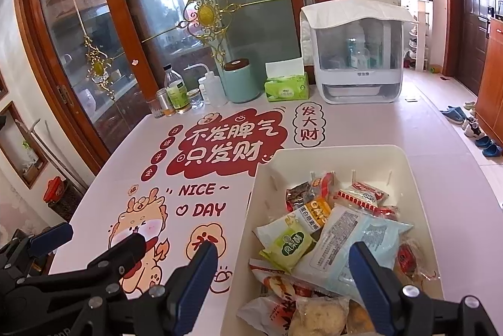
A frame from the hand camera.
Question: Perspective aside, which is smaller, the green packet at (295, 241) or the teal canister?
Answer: The green packet.

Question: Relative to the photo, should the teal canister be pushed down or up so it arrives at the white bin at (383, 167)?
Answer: Down.

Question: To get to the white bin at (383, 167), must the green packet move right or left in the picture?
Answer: Right.

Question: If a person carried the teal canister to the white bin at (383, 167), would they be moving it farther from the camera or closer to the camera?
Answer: Closer.

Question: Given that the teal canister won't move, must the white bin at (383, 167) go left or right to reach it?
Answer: Left.

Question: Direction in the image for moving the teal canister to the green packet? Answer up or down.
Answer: Down.

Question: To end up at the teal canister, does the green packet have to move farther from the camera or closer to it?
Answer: Farther.

